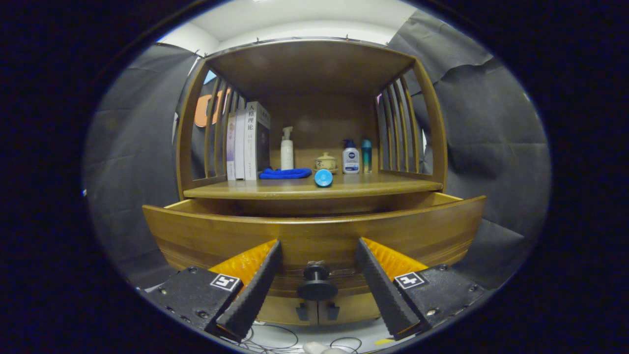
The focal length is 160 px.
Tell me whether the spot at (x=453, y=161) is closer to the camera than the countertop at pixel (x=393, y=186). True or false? false
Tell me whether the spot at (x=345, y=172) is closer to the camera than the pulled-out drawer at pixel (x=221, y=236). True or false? false
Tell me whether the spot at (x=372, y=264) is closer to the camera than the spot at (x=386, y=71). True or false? true
